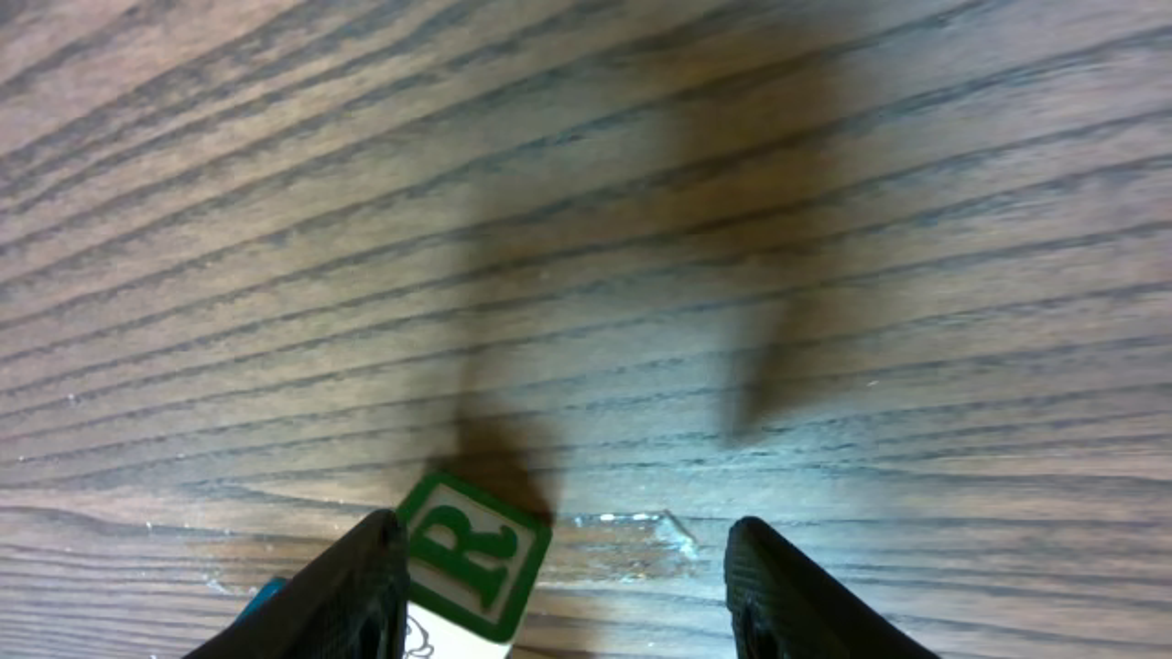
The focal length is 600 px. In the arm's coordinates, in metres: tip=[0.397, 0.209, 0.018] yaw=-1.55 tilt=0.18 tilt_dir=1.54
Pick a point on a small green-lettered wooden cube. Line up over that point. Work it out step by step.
Small green-lettered wooden cube: pixel (478, 540)
Going straight down, the gripper lands at: (601, 459)
Error right in the picture ~ -0.022 m
Error up in the picture ~ -0.015 m
Picture right, in the arm's axes = (cos(yaw), sin(yaw)) = (cos(-1.55), sin(-1.55)) = (0.021, -1.000)
Picture up, in the arm's axes = (-sin(yaw), cos(yaw)) = (1.000, 0.021)
Move = error right * picture right + error up * picture up = -0.022 * (0.021, -1.000) + (-0.015) * (1.000, 0.021) = (-0.015, 0.022) m
Target = tip + move = (0.397, 0.209) + (-0.015, 0.022) = (0.382, 0.231) m
Distance to move = sqrt((-0.015)**2 + 0.022**2) = 0.027 m
Lined up before moving (within 0.02 m)? 0.027 >= 0.02, so no
